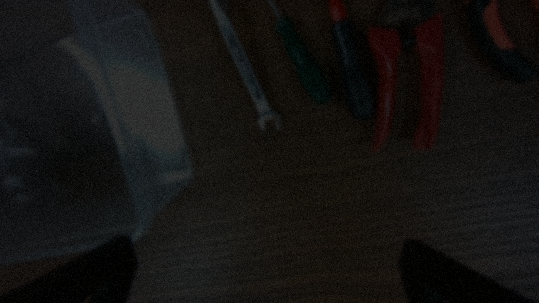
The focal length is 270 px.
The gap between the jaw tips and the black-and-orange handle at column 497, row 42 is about 8.4 inches.
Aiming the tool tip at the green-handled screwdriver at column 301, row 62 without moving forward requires 1.0 inches right and 1.8 inches up.
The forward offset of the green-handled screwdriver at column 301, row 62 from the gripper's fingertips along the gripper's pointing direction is 5.9 inches.
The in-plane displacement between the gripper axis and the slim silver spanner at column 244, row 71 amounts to 0.8 inches left and 1.5 inches up.
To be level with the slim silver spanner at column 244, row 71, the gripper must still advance 6.1 inches.
